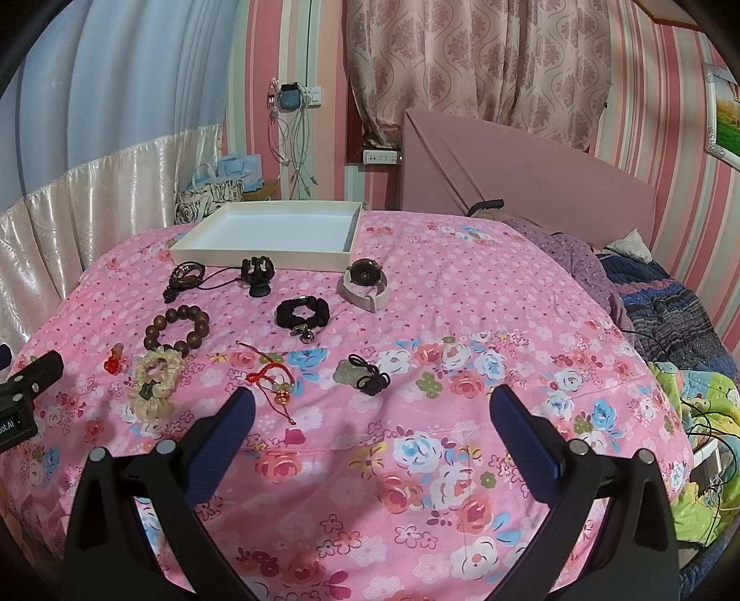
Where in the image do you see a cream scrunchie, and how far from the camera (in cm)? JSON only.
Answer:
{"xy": [155, 382], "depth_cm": 22.3}

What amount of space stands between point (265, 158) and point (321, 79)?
0.428 metres

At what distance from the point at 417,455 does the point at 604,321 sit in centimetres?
38.0

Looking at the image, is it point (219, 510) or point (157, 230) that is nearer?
point (219, 510)

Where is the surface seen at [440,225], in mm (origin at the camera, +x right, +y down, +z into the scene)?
(146, -162, 573)

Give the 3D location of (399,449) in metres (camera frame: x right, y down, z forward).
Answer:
(0.023, 0.116, 0.205)

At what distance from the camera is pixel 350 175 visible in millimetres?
1174

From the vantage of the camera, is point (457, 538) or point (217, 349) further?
point (217, 349)

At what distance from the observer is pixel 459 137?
101.7 centimetres

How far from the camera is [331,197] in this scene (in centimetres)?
122.5

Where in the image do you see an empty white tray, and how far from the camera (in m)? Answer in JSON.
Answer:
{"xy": [271, 229], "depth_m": 0.543}

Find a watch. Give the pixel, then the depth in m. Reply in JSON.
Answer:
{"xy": [366, 283], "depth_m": 0.397}

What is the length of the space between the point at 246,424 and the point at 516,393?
0.256 meters

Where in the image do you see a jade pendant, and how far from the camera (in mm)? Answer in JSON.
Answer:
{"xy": [361, 373], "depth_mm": 273}

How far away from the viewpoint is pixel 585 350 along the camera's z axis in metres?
0.297

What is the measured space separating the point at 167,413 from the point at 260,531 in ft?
0.479

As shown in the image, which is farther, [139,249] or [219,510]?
[139,249]

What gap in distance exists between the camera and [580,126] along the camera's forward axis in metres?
0.999

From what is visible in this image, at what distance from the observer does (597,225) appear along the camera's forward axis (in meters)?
1.249

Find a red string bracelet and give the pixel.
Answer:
(273, 377)

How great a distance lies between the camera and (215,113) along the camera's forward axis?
2.922 ft

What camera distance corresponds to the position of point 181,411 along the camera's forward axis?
0.699ft

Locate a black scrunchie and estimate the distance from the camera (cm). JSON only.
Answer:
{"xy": [303, 313], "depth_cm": 34.4}
